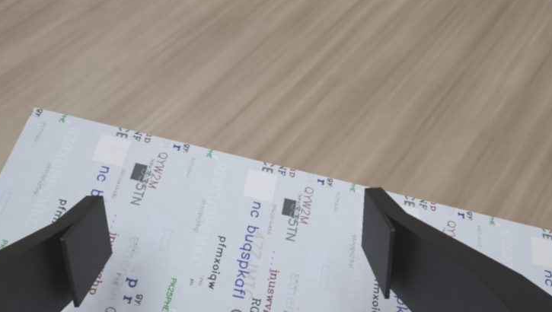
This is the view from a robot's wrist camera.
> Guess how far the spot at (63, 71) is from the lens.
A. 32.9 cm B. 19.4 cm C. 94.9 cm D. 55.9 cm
B
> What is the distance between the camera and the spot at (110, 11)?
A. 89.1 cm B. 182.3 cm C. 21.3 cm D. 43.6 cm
C
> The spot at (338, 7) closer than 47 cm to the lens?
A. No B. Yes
B
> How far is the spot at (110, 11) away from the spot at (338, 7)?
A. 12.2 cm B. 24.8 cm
A
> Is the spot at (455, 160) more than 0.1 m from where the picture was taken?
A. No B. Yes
B
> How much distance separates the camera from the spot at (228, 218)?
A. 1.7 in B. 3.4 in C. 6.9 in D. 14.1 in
C
